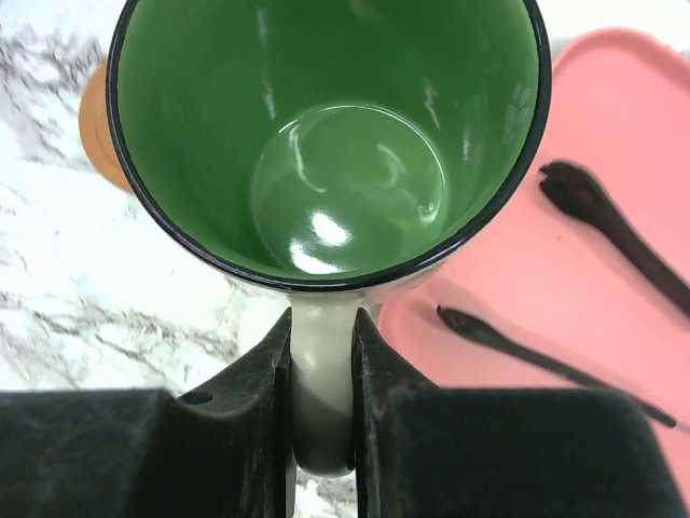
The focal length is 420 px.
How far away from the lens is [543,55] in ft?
0.32

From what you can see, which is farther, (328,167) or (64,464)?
(328,167)

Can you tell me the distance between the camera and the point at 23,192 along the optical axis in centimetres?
25.2

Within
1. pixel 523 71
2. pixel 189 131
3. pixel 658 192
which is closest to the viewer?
pixel 523 71

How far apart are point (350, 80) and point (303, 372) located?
0.375 feet

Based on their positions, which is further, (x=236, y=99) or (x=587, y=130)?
(x=587, y=130)

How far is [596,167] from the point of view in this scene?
230 millimetres

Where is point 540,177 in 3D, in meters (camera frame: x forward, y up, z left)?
(0.232, 0.047, -0.106)

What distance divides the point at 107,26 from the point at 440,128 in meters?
0.22

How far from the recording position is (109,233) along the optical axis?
0.25 m

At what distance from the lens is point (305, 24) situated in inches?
5.55

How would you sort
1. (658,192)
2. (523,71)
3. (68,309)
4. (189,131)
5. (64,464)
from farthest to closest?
(68,309) > (658,192) > (189,131) > (523,71) > (64,464)

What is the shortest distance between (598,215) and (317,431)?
18.8 cm

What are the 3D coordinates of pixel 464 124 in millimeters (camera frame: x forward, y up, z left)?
(137, 45, -38)

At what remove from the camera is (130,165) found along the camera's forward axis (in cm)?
9.5

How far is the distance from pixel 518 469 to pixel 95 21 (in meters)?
0.32

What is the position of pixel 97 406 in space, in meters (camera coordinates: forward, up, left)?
(0.034, -0.012, 0.020)

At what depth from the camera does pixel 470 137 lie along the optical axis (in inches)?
5.30

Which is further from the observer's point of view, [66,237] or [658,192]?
[66,237]

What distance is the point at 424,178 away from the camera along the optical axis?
15.9 centimetres

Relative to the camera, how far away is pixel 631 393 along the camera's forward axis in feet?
0.74

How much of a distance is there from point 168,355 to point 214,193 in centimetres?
14.9

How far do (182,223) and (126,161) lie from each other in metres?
0.02
